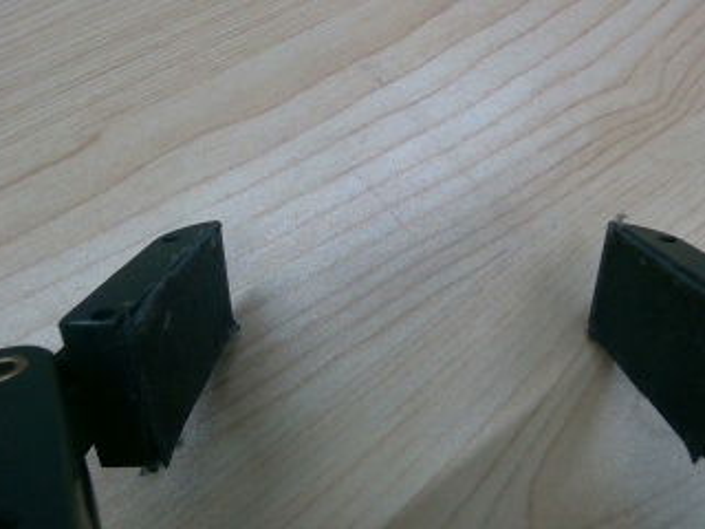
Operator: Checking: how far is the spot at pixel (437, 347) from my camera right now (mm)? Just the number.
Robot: 102
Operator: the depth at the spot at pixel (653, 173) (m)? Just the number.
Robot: 0.118
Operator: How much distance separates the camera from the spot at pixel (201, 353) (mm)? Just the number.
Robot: 83
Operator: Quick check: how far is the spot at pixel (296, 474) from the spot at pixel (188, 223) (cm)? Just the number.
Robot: 6.2
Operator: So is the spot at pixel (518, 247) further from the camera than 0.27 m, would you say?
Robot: Nope
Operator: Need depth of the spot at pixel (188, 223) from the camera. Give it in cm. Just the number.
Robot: 11.6
